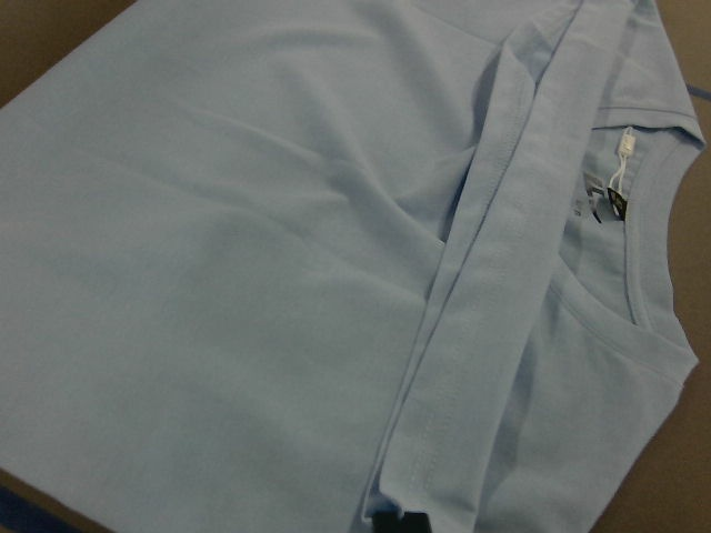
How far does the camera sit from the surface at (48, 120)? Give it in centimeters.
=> 27.2cm
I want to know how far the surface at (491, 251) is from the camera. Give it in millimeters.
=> 262mm
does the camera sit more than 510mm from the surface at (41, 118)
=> no
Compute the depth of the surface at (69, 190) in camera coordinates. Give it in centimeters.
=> 25.2cm
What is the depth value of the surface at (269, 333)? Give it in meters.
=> 0.226m
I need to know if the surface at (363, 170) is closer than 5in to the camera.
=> no
